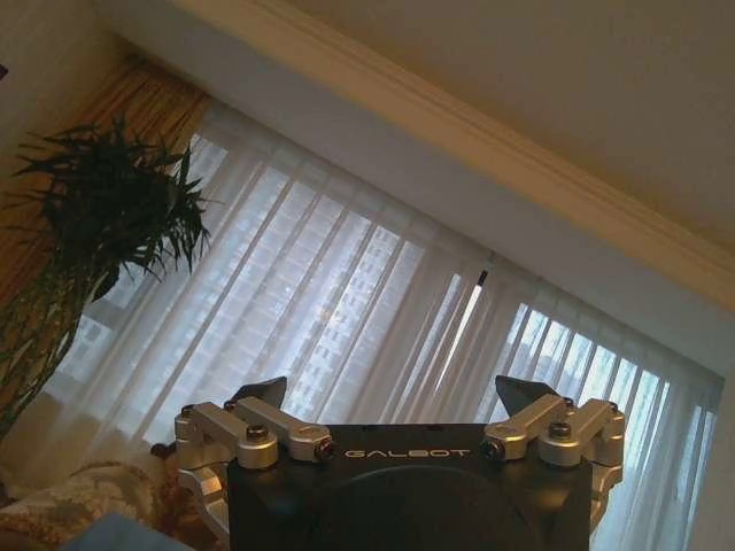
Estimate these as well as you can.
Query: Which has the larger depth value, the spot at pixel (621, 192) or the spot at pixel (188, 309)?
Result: The spot at pixel (188, 309) is more distant.
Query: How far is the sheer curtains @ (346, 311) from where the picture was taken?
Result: About 2.66 meters from the camera.
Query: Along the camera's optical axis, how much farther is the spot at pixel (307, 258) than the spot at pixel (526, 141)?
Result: The spot at pixel (307, 258) is farther by 0.72 meters.
